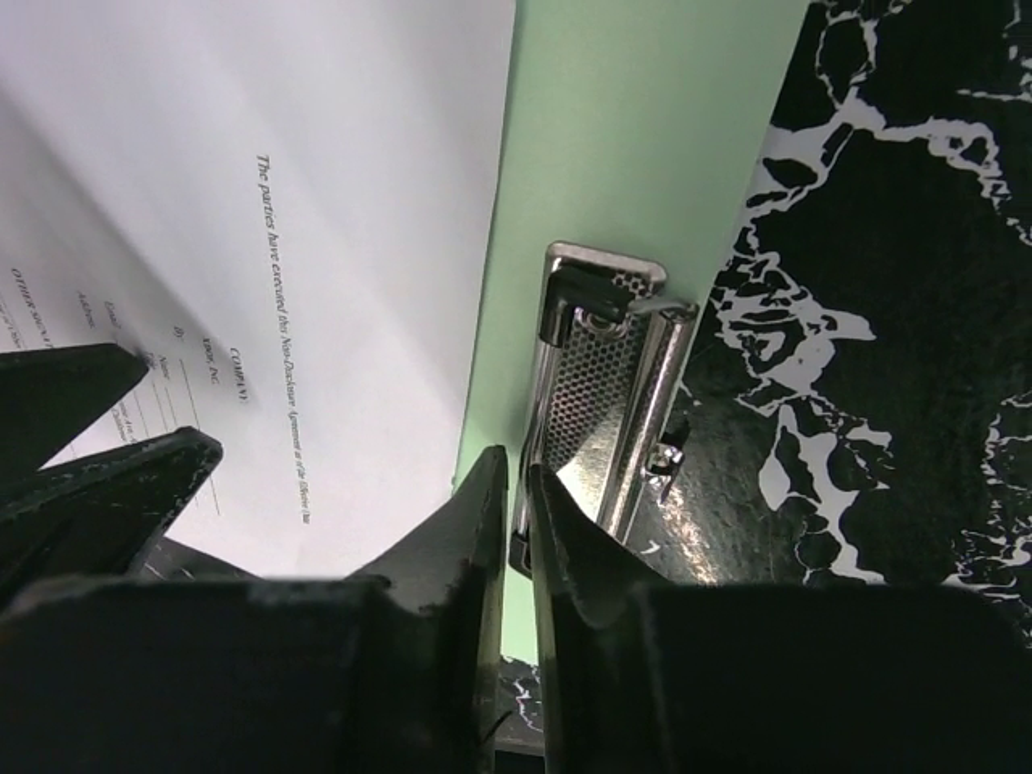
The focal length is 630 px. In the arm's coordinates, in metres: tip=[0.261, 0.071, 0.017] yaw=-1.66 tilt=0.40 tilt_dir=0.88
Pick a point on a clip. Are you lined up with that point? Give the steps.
Clip: pixel (605, 370)
Going straight down, the gripper lands at: (514, 476)
Error right in the picture ≈ 0.020 m
Error up in the picture ≈ 0.038 m
Picture right, in the arm's axes = (cos(yaw), sin(yaw)) = (cos(-1.66), sin(-1.66)) = (-0.089, -0.996)
Picture up, in the arm's axes = (-sin(yaw), cos(yaw)) = (0.996, -0.089)
Move = error right × picture right + error up × picture up = 0.020 × (-0.089, -0.996) + 0.038 × (0.996, -0.089) = (0.036, -0.023) m
New position = tip + move = (0.261, 0.071) + (0.036, -0.023) = (0.297, 0.048) m
Length of the move = √(0.036² + (-0.023)²) = 0.043 m
Lined up (within 0.02 m)? 0.043 ≥ 0.02, so no
